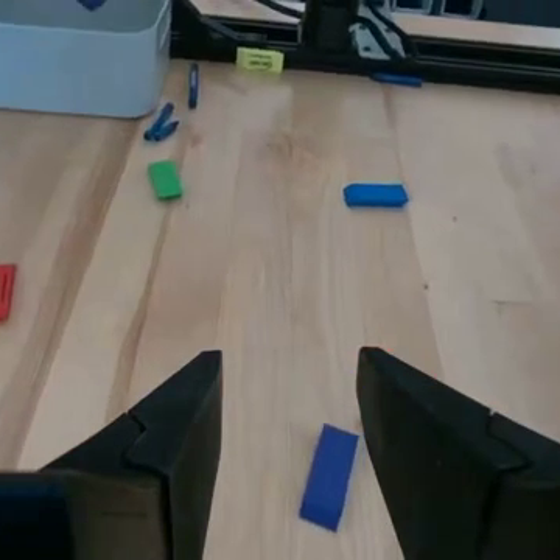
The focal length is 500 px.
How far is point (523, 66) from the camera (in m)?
0.550
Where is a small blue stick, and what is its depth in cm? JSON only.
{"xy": [161, 126], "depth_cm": 45.2}
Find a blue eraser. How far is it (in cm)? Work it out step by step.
Position in the image: (332, 476)
Endpoints: (317, 524), (341, 429)
Apparent span = sqrt((341 - 317)^2 + (524 - 429)^2) = 98 px
Actual span ≈ 5.0 cm
Distance from the camera = focal length * actual span / apparent span = 500 * 5.0 / 98 = 25.5 cm
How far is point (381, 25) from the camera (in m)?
0.534
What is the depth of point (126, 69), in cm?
42.3
